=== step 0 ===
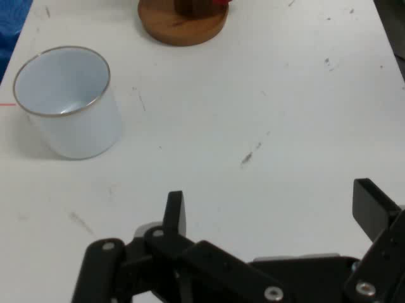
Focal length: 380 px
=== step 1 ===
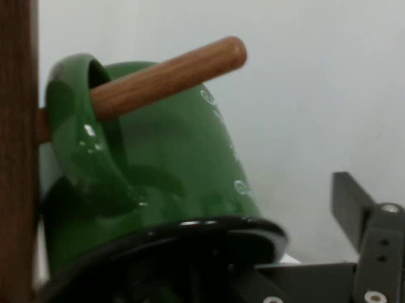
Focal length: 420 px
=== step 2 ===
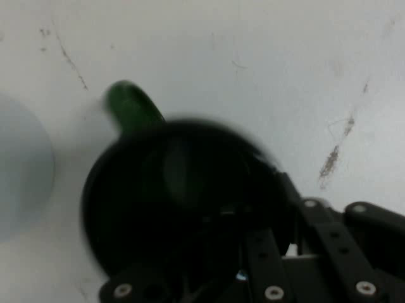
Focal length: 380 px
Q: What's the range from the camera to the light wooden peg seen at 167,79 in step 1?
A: 13.0 cm
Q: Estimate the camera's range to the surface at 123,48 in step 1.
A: 79.7 cm
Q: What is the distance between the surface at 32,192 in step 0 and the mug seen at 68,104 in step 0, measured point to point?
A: 13.0 cm
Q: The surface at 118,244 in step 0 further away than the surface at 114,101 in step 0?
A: nope
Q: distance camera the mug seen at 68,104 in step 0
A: 52.0 cm
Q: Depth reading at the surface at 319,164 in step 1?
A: 80.7 cm
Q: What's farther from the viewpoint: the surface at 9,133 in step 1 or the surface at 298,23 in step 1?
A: the surface at 298,23 in step 1
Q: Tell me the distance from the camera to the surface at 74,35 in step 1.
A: 68.0 cm
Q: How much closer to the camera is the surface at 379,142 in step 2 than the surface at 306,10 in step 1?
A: 41.2 cm
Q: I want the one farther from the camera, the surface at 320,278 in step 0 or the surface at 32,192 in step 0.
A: the surface at 32,192 in step 0
